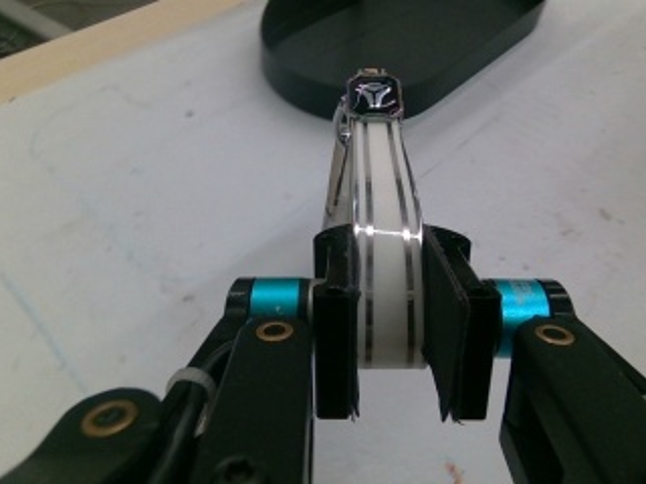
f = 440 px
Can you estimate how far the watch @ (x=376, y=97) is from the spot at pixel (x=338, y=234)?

5.0 cm

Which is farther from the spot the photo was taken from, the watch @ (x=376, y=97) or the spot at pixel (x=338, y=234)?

The watch @ (x=376, y=97)

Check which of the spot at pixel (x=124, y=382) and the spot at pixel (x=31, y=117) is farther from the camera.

The spot at pixel (x=31, y=117)

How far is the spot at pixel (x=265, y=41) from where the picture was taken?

31.6 cm

